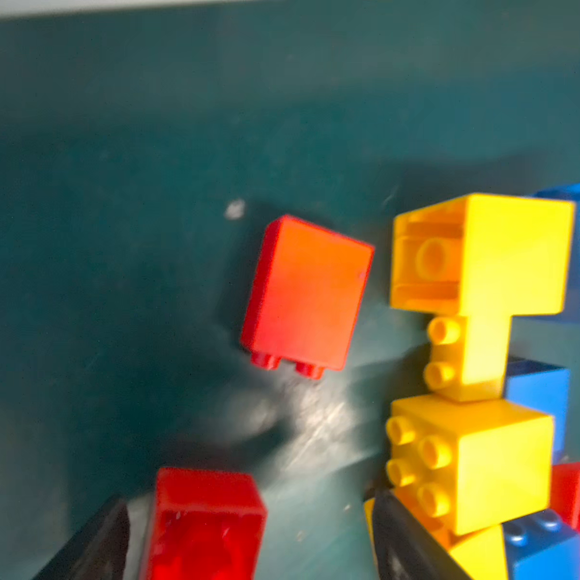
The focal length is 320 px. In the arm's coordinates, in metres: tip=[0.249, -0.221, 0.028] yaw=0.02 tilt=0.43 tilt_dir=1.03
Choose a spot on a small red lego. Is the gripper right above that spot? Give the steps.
Small red lego: at (207, 522)
Where the gripper would land: (246, 497)
Gap right in the picture ~ -0.012 m
Gap up in the picture ~ -0.003 m
Picture right, in the arm's axes = (cos(yaw), sin(yaw)) = (cos(0.02), sin(0.02)) = (1.000, 0.020)
Picture up, in the arm's axes = (-sin(yaw), cos(yaw)) = (-0.020, 1.000)
Move = gap right * picture right + gap up * picture up = -0.012 * (1.000, 0.020) + (-0.003) * (-0.020, 1.000) = (-0.012, -0.003) m
Goal = tip + move = (0.249, -0.221) + (-0.012, -0.003) = (0.237, -0.224) m
Distance to move = sqrt((-0.012)**2 + (-0.003)**2) = 0.012 m
Lined up (within 0.02 m)? 0.012 < 0.02, so yes
